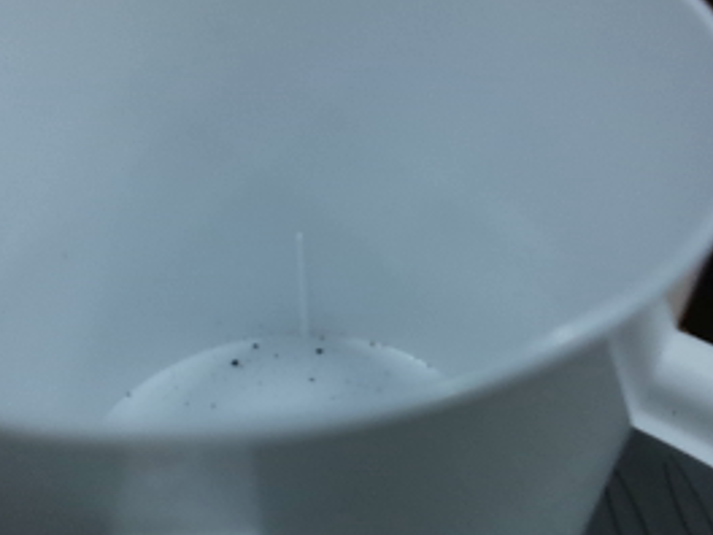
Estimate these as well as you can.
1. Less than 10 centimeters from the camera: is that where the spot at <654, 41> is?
yes
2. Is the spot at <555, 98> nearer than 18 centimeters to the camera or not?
yes
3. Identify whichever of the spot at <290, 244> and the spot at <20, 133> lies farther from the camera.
spot at <290, 244>
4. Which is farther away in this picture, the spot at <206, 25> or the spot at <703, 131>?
spot at <206, 25>
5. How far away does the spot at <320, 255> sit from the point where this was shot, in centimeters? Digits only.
12.1
